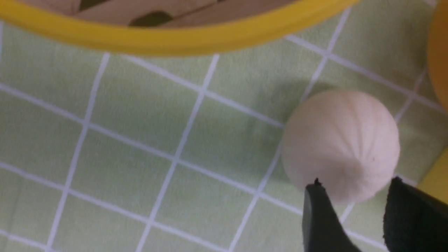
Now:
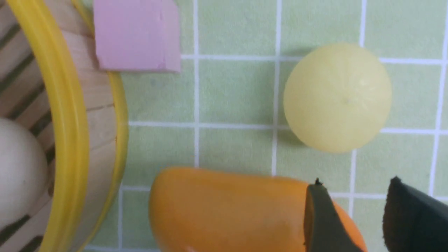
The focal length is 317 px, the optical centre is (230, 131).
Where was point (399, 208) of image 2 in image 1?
on the gripper
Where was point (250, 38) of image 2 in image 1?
out of view
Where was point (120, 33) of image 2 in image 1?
out of view
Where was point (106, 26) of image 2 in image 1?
out of view
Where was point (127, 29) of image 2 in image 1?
out of view
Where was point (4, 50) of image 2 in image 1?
out of view
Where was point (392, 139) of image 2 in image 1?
out of view
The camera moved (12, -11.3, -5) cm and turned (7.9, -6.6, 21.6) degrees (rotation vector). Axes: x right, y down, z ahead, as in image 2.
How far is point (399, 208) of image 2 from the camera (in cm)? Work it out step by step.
Same point in image 1: it moves with the camera, so can't triangulate
Depth by eye ≈ 11.2 cm
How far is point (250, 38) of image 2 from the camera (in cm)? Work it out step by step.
Same point in image 1: out of view, so can't triangulate
Depth by eye ≈ 18.3 cm
